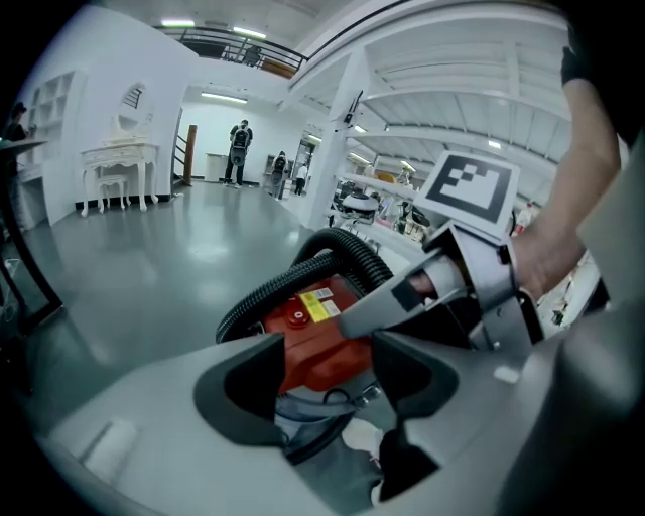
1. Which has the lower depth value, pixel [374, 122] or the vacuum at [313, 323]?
The vacuum at [313, 323]
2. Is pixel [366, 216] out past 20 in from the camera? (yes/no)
Yes
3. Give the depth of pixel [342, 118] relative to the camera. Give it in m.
1.241 m
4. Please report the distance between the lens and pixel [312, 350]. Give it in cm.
17.6 cm
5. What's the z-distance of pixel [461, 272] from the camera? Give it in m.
0.100 m
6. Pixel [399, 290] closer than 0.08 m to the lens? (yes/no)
No
